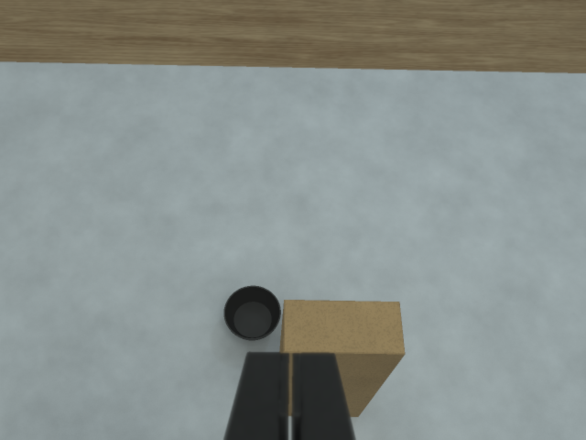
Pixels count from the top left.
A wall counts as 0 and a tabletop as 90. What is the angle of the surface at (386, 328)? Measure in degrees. 90
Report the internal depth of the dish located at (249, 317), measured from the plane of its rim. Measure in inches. 0.9
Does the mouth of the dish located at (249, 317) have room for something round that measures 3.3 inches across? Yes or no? No
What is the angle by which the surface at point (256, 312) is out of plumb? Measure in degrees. 90
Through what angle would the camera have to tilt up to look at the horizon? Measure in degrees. 59
